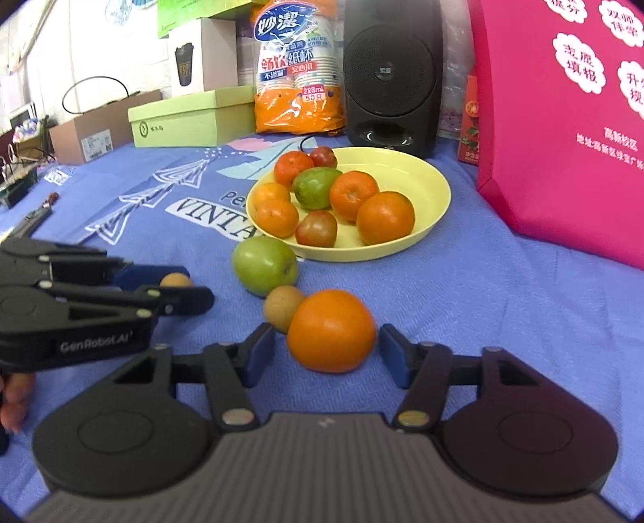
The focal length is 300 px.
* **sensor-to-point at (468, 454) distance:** 42 mm
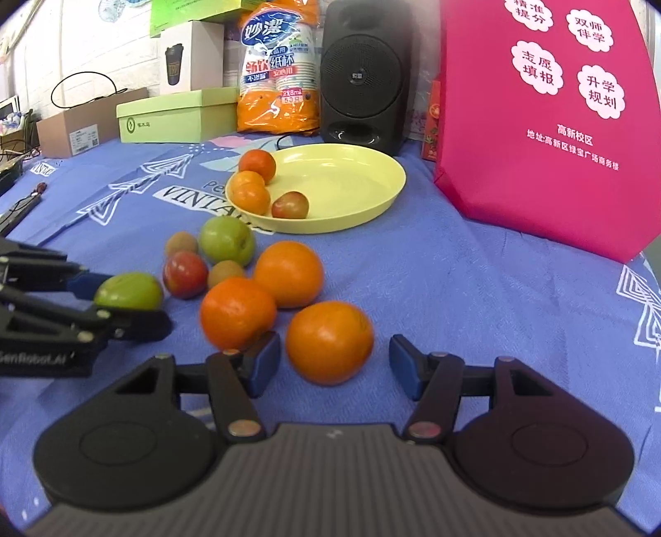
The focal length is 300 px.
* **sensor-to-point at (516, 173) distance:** 254 mm
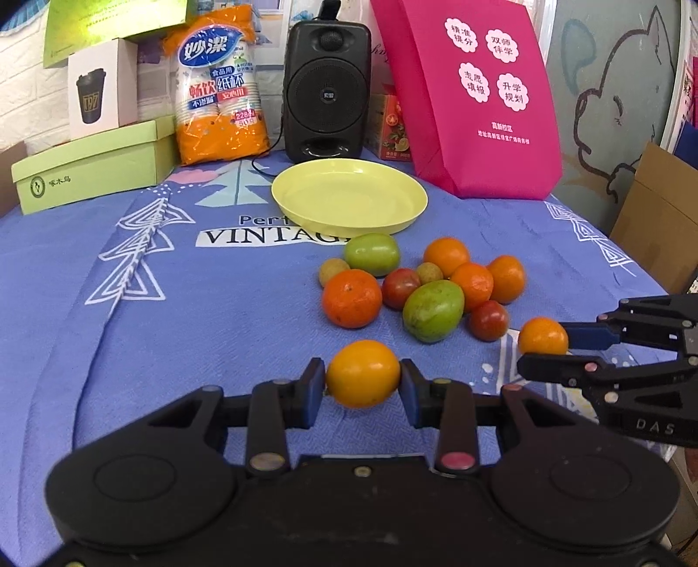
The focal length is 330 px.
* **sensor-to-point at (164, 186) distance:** 388 mm
